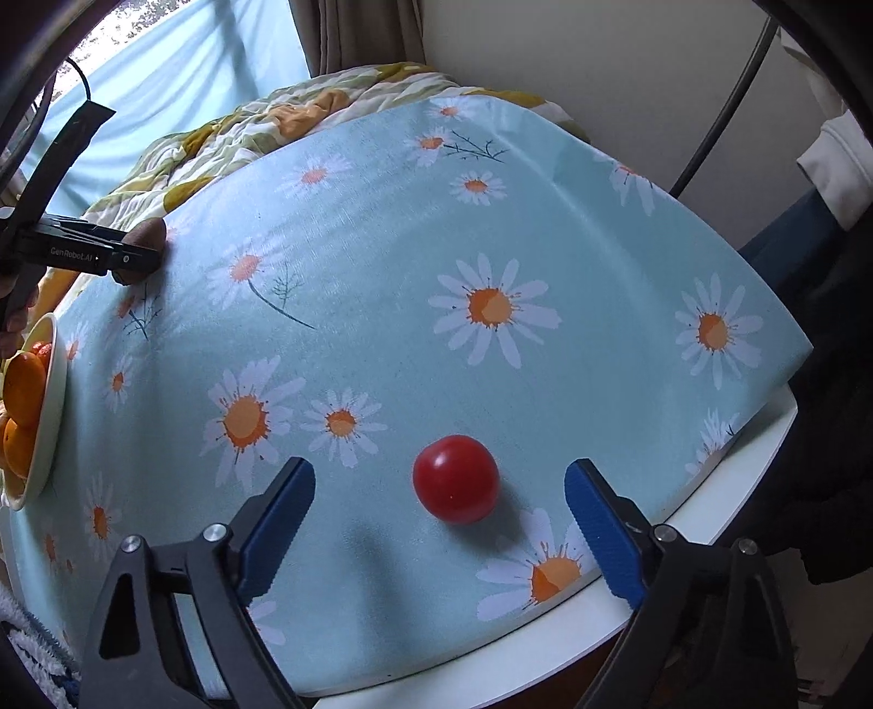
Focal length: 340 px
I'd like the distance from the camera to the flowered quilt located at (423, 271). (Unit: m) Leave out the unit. 0.176
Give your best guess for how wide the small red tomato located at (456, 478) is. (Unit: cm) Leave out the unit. 3.0
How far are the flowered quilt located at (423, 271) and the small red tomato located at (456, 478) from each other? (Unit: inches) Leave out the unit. 4.4
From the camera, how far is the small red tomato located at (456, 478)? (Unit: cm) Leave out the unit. 10.9
